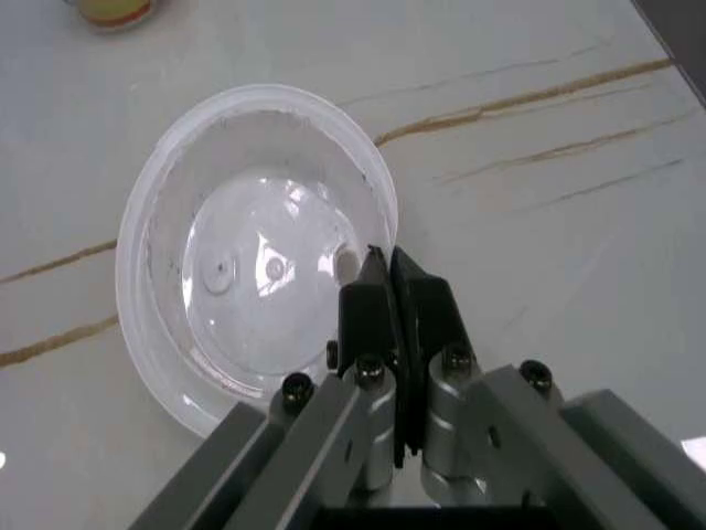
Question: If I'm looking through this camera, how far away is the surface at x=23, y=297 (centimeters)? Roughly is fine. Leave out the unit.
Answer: 15

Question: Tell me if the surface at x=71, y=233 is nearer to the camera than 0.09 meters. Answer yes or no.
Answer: No.

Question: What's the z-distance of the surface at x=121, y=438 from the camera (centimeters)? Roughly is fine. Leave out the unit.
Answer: 13

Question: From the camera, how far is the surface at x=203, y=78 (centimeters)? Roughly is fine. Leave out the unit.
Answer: 20

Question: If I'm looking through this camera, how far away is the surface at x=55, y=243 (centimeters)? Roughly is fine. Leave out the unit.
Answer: 16

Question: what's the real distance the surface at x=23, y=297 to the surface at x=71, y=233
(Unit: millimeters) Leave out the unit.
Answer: 26

